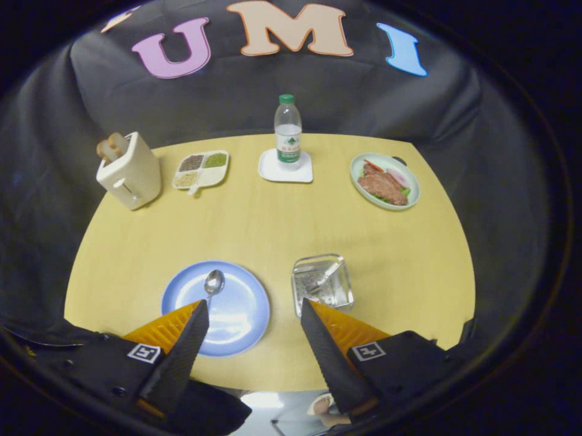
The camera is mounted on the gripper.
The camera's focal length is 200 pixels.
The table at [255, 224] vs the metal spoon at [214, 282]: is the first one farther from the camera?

Yes

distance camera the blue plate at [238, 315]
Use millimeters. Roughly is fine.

296 mm

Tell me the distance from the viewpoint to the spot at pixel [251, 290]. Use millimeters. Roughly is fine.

323 mm

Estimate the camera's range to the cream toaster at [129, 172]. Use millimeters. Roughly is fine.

341 mm

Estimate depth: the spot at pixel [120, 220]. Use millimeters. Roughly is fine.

417 mm

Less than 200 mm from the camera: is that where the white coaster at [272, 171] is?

No

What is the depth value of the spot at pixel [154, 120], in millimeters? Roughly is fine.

552 mm

